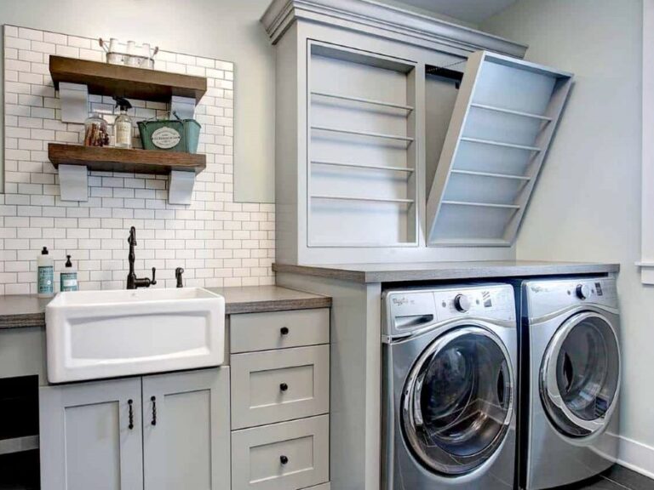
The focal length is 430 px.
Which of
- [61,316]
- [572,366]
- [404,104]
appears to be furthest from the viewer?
[404,104]

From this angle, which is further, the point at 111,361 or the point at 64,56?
the point at 64,56

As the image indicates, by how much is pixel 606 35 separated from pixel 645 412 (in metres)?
1.96

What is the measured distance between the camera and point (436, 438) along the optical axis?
5.95ft

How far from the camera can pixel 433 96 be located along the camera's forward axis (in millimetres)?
2845

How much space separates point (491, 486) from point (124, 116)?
7.65 ft

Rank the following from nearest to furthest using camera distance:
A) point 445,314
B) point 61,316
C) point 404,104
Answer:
point 61,316
point 445,314
point 404,104

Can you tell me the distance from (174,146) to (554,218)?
2.25 meters

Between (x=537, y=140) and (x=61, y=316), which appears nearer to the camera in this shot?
(x=61, y=316)

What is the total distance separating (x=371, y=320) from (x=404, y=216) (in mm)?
1148

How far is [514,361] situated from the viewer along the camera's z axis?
1973 mm

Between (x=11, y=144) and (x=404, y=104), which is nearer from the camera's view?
(x=11, y=144)

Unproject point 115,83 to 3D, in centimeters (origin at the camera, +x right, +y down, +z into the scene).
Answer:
(-100, -76, 196)

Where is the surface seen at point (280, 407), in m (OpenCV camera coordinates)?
(-0.20, 0.69, 1.85)

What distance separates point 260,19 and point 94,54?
94 cm

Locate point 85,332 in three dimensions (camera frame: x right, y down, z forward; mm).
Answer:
(-847, 306, 1446)

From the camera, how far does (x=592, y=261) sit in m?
2.56

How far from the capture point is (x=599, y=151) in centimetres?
251

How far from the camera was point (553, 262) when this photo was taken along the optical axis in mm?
2683

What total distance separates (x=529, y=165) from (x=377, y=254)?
115 centimetres

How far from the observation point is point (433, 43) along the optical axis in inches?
105

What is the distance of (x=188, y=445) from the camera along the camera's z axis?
1.66 meters

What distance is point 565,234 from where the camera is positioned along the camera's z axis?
2.69 m
